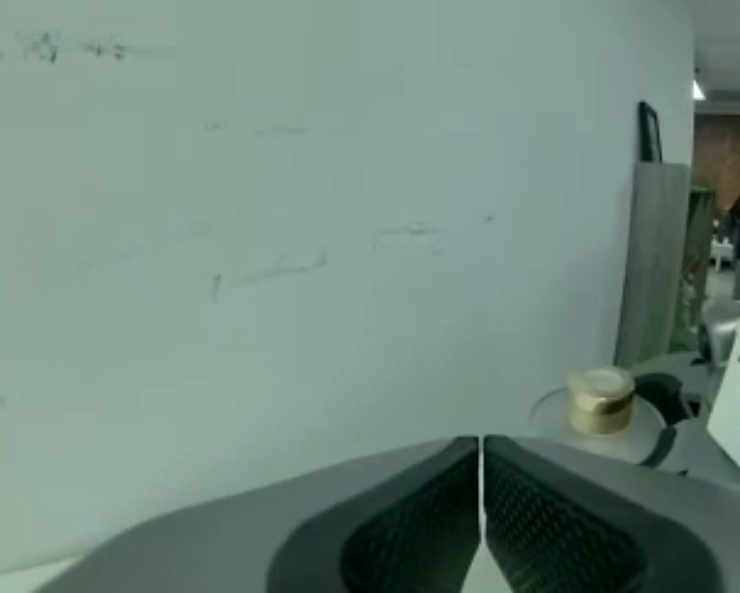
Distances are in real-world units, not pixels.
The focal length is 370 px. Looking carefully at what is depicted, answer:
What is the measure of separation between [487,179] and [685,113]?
1.30 metres

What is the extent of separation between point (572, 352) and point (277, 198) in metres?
0.61

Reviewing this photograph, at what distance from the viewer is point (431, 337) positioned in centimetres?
39.5

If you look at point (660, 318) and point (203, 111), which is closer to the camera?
point (203, 111)

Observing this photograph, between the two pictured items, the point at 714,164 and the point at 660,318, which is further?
the point at 714,164

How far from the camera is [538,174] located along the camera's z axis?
449 mm

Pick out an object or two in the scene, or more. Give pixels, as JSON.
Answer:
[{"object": "bottle", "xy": [604, 403]}]

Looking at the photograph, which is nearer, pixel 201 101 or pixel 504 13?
pixel 201 101

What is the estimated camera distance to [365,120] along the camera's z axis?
0.957 feet

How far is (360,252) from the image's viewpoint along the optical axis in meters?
0.32

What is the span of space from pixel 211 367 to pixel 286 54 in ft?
0.75

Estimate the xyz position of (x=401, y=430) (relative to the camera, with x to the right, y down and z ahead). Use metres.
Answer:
(0.030, 0.147, 0.397)

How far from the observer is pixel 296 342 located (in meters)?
0.30

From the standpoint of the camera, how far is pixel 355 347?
0.34 metres

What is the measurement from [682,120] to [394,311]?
1.42m

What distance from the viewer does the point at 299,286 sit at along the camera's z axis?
29.6 centimetres

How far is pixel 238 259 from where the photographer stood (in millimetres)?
265

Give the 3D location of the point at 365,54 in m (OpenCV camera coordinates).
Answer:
(-0.013, -0.197, 0.274)
